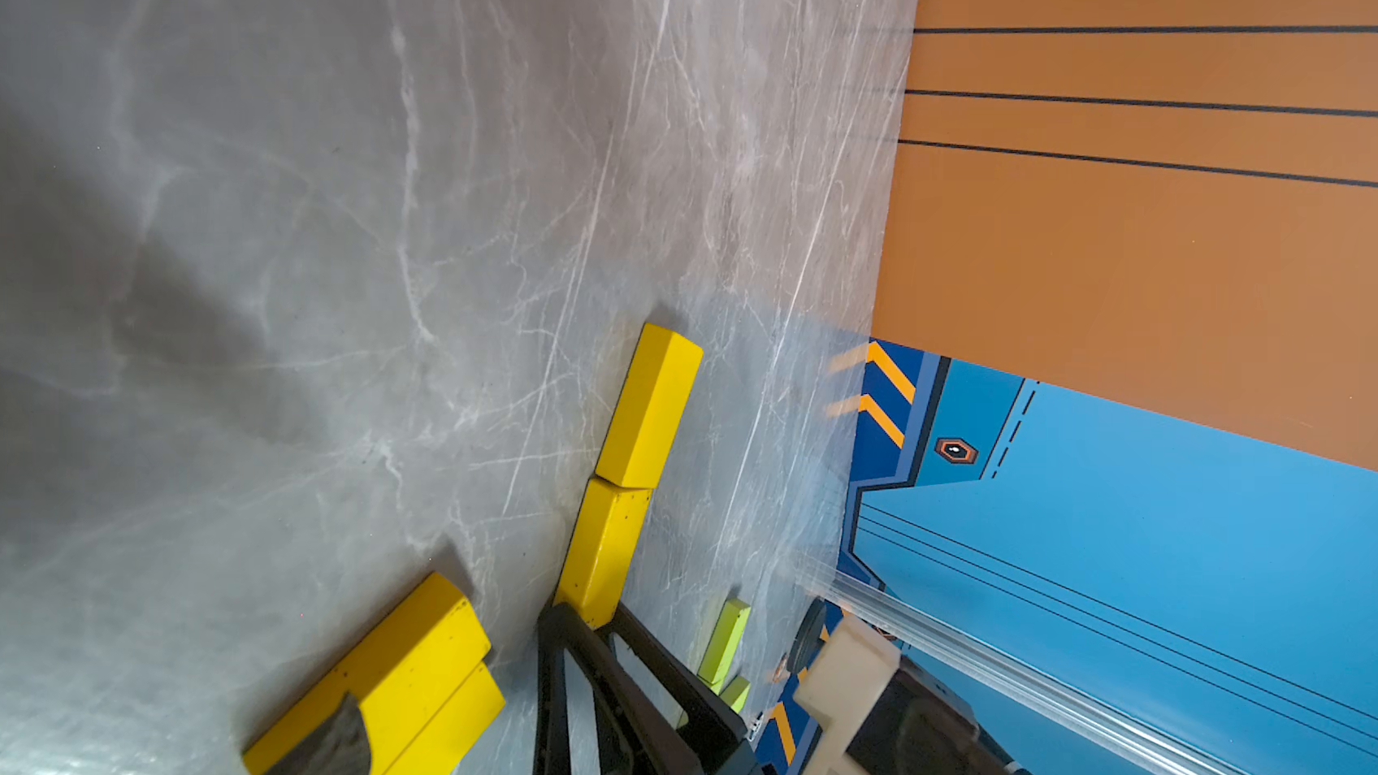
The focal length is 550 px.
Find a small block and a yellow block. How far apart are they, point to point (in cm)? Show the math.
Small block: at (604, 540), depth ≈ 21.7 cm
Yellow block: at (665, 367), depth ≈ 21.1 cm
Gap across the image ≈ 6.8 cm
Depth gap = 21.7 - 21.1 = 0.6 cm
Straight-line distance = √(gap across the image² + depth gap²) = √(6.8² + 0.6²) = 6.8 cm
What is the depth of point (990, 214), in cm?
42.6
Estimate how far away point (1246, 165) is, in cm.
32.6
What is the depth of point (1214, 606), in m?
0.583
